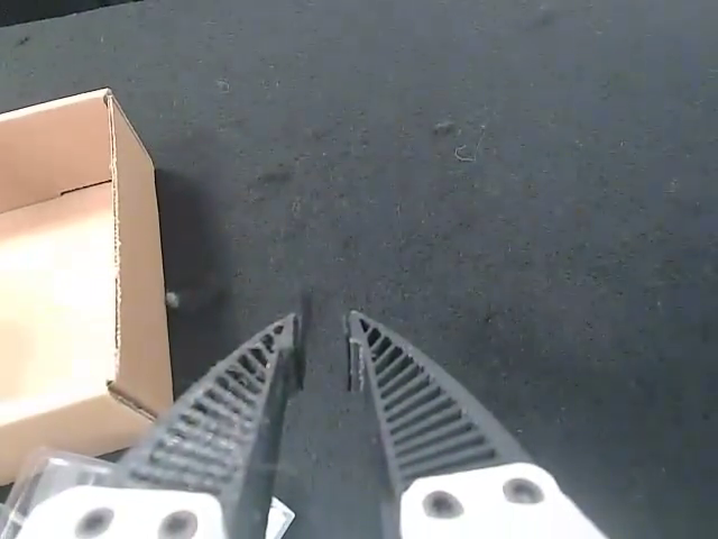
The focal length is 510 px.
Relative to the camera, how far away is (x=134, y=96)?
0.296 m

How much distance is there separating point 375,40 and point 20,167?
19.7cm

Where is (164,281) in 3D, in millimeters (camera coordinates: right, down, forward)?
(-84, 8, 227)

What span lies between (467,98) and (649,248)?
116 mm

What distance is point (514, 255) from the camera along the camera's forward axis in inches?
8.51

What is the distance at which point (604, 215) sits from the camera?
0.726 feet

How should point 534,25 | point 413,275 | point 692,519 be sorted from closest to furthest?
point 692,519 → point 413,275 → point 534,25

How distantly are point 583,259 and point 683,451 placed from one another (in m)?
0.078

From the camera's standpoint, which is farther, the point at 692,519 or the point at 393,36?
the point at 393,36

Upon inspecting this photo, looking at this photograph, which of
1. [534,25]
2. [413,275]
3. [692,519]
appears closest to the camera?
[692,519]

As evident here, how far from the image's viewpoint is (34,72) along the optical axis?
316 mm

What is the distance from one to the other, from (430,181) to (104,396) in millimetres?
163

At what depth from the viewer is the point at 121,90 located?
300 millimetres

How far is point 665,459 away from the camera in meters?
0.170

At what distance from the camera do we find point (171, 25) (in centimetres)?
32.6

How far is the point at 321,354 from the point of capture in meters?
0.203

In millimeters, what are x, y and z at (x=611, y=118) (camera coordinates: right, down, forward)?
(127, -71, 249)

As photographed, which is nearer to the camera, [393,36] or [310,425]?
[310,425]

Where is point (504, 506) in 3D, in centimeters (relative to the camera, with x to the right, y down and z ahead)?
(2.3, 3.6, 7.6)

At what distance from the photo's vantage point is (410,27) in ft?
0.989

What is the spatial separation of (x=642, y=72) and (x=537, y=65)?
5.2 cm

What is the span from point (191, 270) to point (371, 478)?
0.119m
